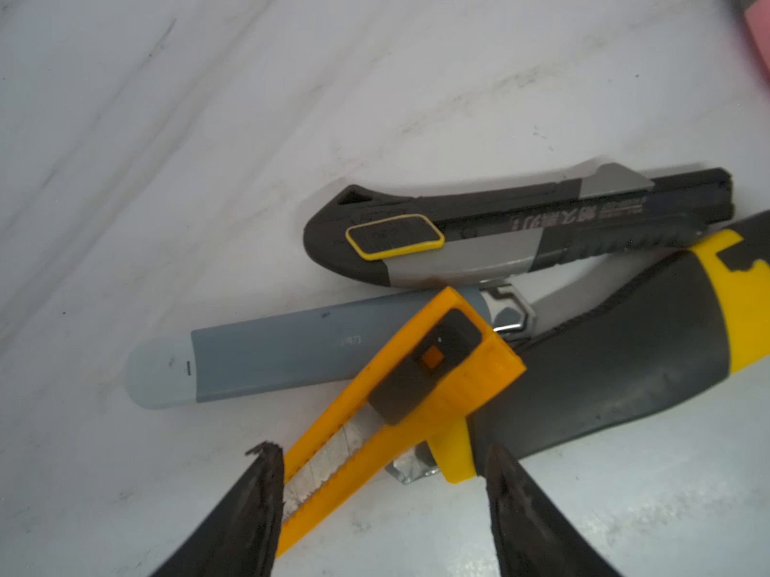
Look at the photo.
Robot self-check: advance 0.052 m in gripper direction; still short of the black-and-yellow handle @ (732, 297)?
No.
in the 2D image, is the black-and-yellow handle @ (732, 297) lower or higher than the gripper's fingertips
Higher.
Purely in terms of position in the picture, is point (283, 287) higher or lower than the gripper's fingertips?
Higher.
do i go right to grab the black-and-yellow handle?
Yes.
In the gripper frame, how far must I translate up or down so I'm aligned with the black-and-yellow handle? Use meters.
up by 0.036
